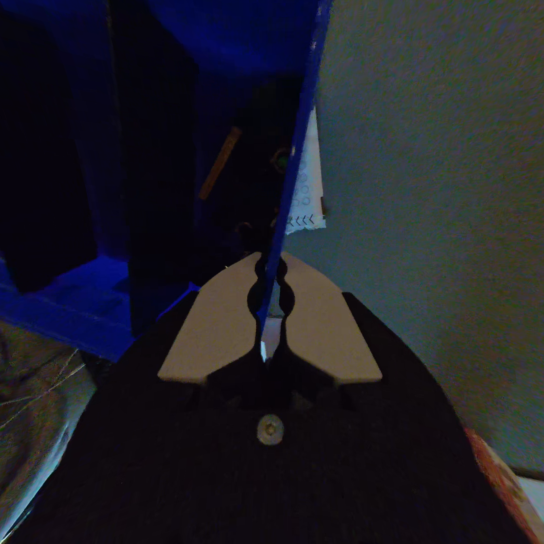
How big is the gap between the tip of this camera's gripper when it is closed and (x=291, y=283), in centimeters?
4.8

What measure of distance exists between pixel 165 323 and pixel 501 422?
312 mm

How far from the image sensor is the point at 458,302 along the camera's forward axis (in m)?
0.187

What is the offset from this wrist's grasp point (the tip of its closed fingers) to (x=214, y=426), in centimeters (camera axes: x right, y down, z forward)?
(-1.1, 4.4, -9.4)

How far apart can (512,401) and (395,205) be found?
0.208 m

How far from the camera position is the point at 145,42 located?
11.3cm

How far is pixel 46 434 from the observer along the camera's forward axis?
34.5 centimetres

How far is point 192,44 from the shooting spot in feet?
0.435

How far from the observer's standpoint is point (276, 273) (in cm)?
11.6

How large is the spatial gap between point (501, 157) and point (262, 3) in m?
0.168

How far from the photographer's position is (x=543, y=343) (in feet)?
0.596

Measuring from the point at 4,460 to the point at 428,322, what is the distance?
0.551 metres

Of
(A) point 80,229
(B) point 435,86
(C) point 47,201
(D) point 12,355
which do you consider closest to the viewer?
(B) point 435,86

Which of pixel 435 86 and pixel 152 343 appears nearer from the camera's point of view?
pixel 152 343

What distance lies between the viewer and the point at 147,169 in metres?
0.138

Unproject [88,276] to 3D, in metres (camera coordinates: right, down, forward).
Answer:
(-0.174, 0.004, 0.216)

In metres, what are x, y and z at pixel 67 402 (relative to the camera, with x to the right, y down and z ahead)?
(-0.338, 0.216, 0.377)

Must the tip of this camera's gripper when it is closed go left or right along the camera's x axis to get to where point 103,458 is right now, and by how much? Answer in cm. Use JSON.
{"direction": "left", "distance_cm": 3.4}

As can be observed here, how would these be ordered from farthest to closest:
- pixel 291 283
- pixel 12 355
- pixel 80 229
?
1. pixel 12 355
2. pixel 80 229
3. pixel 291 283

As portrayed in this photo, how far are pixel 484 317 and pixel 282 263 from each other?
187mm

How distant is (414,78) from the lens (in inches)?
5.74

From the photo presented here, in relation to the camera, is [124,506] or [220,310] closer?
[124,506]

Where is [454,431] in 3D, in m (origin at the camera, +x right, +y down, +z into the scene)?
(0.042, 0.037, 0.053)

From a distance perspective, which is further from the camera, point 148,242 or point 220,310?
point 148,242

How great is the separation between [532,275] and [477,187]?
7.9 cm

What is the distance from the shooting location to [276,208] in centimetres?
17.5

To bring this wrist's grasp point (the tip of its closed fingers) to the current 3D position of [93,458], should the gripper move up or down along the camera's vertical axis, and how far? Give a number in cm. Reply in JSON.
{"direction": "down", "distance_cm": 5.0}
